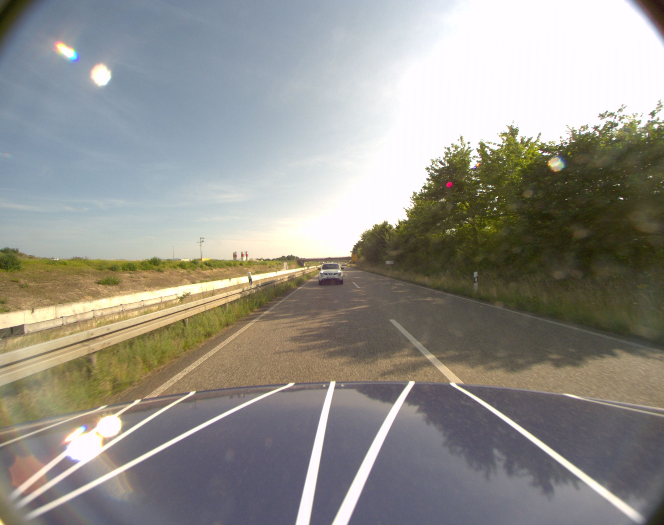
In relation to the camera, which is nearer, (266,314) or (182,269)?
(266,314)

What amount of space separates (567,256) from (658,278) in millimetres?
2518

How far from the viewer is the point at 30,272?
120 ft

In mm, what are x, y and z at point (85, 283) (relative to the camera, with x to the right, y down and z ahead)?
(-43135, 3174, 40576)

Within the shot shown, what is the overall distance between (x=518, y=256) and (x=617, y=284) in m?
6.42

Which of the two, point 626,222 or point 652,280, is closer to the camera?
point 652,280

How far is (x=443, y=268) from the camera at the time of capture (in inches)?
823

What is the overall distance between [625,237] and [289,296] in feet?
43.8

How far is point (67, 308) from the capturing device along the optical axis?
26.7m

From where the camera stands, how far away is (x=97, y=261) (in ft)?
166

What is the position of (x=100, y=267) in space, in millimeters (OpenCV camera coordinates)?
(-48241, 488, 48333)

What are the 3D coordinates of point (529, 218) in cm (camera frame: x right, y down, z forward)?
(868, -207, 1032)

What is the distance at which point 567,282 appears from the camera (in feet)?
30.9

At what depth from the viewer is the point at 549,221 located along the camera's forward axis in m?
9.95

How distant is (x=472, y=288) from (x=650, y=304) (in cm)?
458

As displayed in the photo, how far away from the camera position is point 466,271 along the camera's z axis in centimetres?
1666

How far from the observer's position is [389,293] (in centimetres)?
1225

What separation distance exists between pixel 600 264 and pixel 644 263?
130cm

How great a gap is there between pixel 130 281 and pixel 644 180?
67052mm

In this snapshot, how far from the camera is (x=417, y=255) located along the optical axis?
27.9 m

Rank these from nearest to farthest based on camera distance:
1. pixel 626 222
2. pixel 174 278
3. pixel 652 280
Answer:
pixel 652 280, pixel 626 222, pixel 174 278

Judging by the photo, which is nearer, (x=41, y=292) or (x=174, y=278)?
(x=41, y=292)

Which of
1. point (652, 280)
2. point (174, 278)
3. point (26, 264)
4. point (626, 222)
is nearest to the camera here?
point (652, 280)
